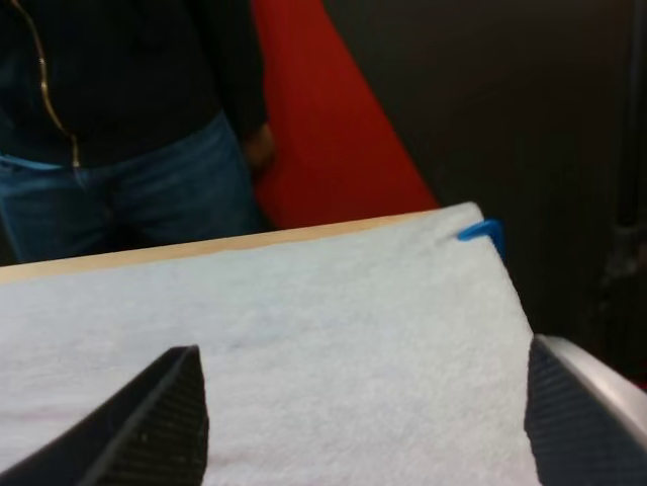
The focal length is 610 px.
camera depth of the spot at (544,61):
90.5 cm.
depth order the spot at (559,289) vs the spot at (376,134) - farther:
The spot at (559,289).
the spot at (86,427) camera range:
8.3 cm.
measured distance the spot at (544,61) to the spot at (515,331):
49.1 cm.
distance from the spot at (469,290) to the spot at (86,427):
59.8 cm.
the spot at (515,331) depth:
59.2 cm.
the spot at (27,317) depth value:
72.9 cm.
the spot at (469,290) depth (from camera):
65.3 cm.
